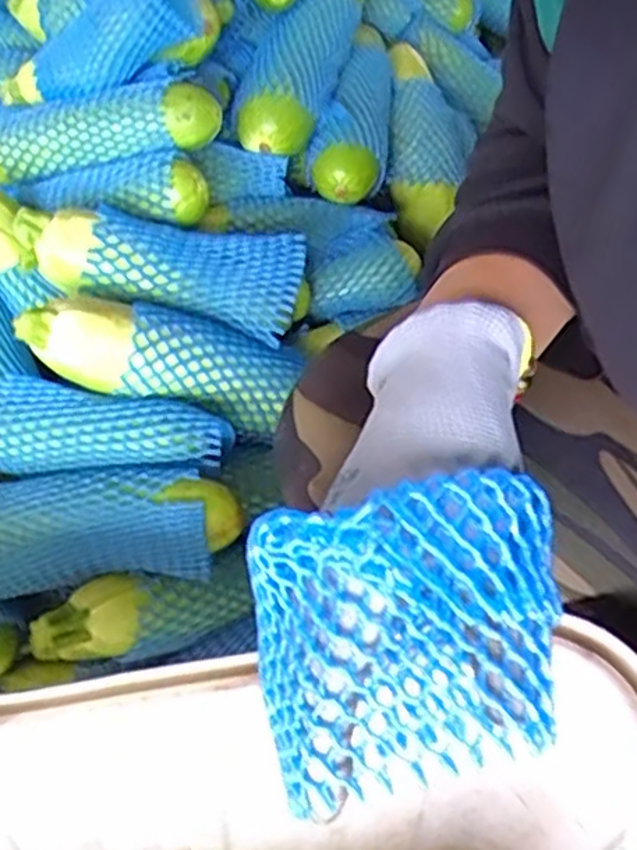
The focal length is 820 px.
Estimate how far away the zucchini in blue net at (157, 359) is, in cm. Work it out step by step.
Edge pixels: (16, 318), (287, 396)
Actual span ≈ 20.7 cm
Apparent span = √((287 − 16)² + (396 − 318)²) = 282 px
Depth = focal length × actual span / apparent span = 820 × 20.7 / 282 = 60.2 cm
